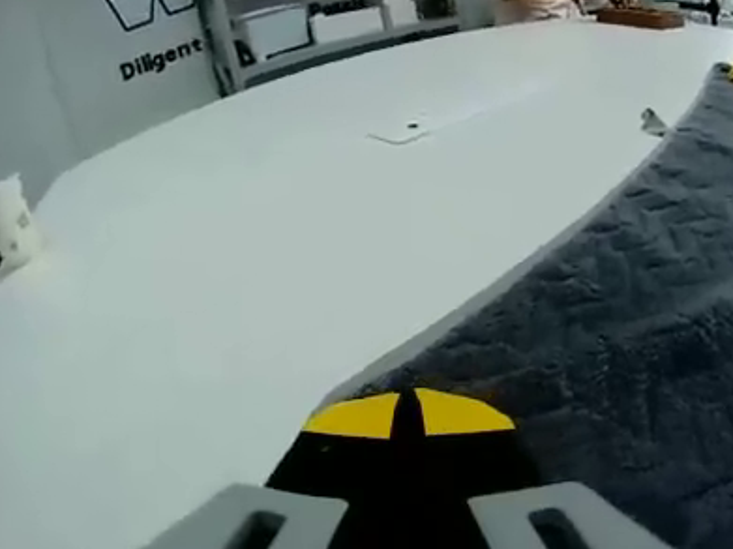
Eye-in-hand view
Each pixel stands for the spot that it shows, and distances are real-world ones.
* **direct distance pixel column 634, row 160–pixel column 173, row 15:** 258.2 centimeters
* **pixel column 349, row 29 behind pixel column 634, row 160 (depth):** 182.0 centimeters
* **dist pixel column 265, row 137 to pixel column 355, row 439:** 39.6 centimeters
